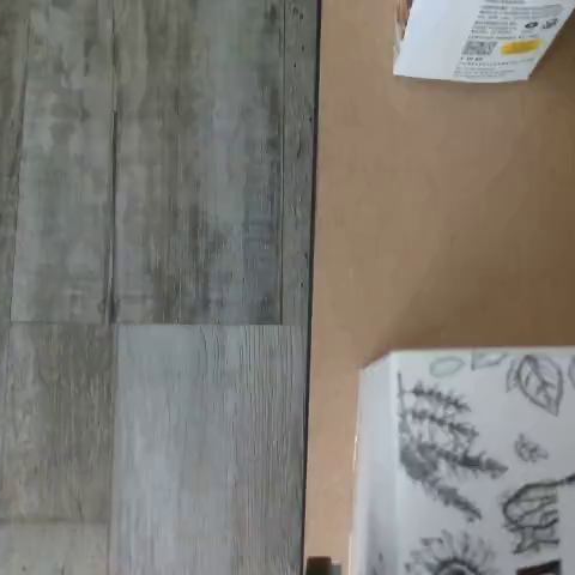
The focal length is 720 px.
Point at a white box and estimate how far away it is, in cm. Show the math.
Pixel: (466, 41)
Opposite edges: (395, 41), (551, 41)
Size in the image = 551 - 395 = 156 px
True size ≈ 5.9 cm
Depth = focal length · true size / size in the image = 720 · 5.9 / 156 = 27.2 cm
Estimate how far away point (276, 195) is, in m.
0.378
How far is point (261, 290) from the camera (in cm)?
37.1
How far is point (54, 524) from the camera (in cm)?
35.3
